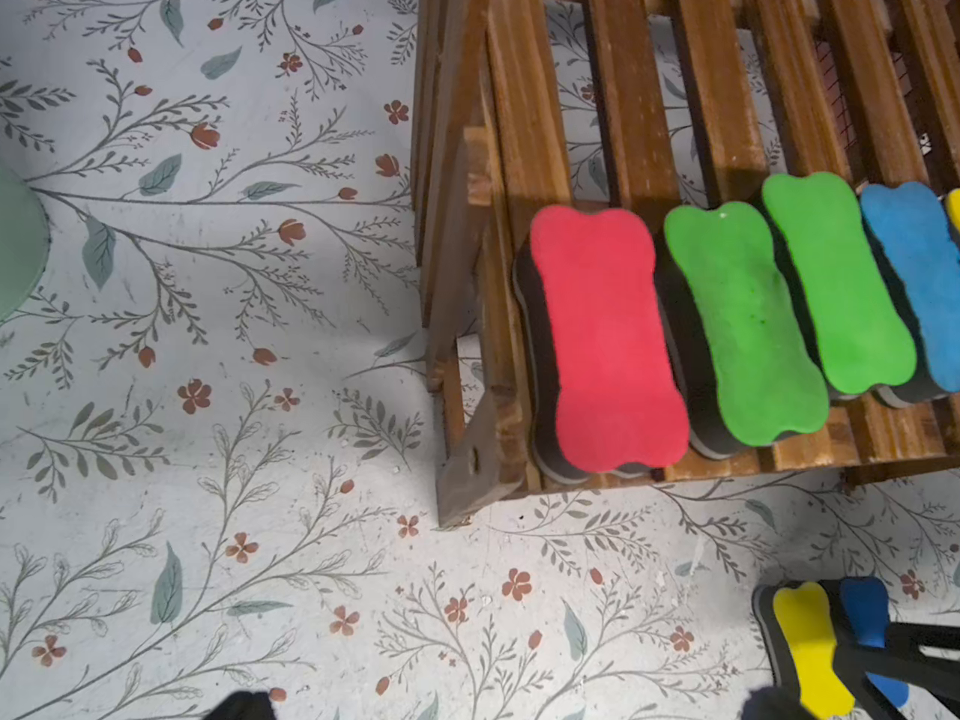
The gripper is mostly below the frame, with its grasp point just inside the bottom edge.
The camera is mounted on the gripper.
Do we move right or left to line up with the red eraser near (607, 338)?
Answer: right
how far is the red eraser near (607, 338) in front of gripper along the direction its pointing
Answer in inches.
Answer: 2.5
